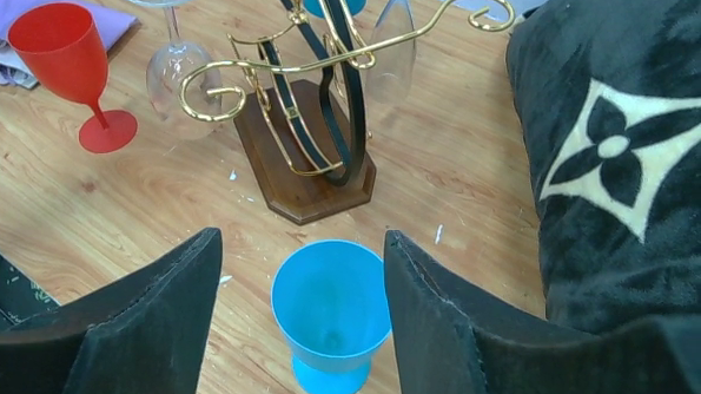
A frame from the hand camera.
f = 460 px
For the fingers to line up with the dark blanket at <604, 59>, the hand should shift 10 inches to the right.
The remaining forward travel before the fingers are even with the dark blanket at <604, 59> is 10 inches.
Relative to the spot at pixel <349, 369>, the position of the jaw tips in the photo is higher.
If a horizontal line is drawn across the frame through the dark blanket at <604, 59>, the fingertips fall below it.
